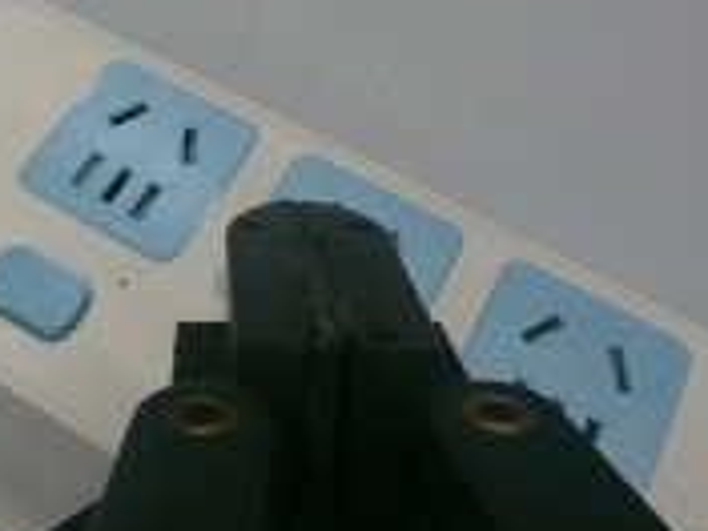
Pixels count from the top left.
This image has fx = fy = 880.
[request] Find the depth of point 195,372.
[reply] about 8.4 cm
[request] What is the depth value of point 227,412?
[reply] about 7.2 cm
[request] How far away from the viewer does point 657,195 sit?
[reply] about 20.9 cm
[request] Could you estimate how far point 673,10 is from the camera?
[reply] about 23.7 cm
